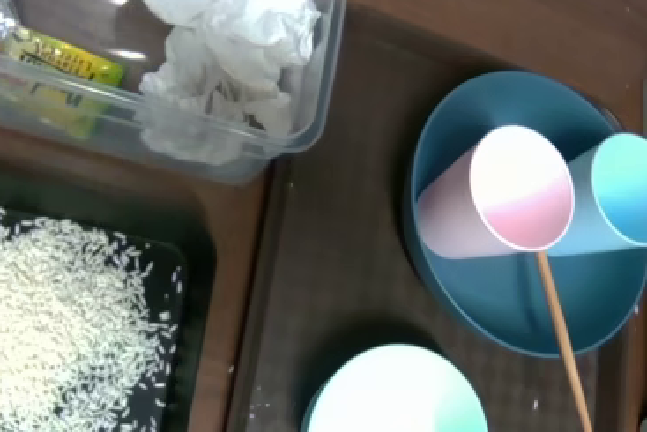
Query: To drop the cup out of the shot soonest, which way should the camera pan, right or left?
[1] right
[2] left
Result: [2] left
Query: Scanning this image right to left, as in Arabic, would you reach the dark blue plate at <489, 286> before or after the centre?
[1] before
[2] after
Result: [1] before
